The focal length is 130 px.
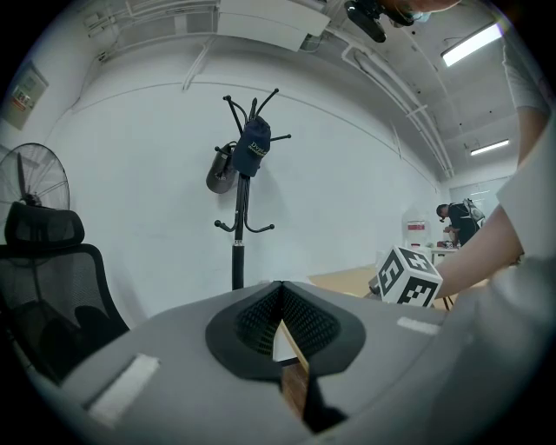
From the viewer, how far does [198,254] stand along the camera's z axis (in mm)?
591

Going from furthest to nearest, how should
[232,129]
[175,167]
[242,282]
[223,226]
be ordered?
1. [232,129]
2. [175,167]
3. [242,282]
4. [223,226]

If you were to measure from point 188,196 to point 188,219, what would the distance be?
11.8cm

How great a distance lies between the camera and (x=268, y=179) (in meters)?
0.741

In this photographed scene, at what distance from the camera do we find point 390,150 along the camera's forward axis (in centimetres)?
127.0

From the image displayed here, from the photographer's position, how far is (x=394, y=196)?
1.176 meters

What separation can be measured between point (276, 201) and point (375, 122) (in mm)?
1793

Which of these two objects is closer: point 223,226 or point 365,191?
point 223,226

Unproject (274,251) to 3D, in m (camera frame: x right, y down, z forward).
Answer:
(-0.033, 0.180, 0.718)

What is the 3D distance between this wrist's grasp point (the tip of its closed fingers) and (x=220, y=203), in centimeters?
64.1

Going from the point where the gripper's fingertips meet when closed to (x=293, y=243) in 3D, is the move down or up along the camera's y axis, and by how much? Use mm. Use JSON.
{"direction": "down", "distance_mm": 89}

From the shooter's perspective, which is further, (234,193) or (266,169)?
(266,169)

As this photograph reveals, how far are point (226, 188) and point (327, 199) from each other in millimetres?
636

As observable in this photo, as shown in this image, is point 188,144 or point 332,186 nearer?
point 188,144

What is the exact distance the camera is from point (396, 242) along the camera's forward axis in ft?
3.700

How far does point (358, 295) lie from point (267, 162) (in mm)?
859

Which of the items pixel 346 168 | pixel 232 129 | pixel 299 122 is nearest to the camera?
pixel 232 129

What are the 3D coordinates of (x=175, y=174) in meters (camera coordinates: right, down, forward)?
(-0.566, -0.245, 0.574)

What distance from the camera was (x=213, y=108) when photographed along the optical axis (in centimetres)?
65.5

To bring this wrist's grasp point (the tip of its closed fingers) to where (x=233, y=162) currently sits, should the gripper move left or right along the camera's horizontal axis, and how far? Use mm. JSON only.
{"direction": "left", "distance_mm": 190}

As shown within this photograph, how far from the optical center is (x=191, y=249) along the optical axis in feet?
1.907

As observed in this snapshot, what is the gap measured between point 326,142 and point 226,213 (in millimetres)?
896

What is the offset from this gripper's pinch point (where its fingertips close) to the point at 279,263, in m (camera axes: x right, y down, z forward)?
(-0.012, 0.198, 0.610)

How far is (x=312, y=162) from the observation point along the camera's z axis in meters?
0.848

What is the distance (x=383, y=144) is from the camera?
4.015 ft

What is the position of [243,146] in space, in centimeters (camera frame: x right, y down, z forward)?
(-13.7, -27.7, 44.9)

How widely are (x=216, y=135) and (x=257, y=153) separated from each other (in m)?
0.431
